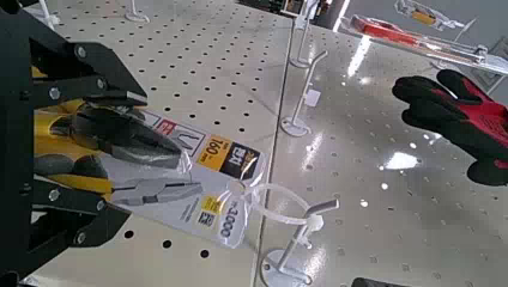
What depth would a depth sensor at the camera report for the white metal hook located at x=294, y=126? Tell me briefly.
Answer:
Roughly 31.7cm.
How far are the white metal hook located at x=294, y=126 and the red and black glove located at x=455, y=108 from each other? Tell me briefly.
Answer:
roughly 16.7cm
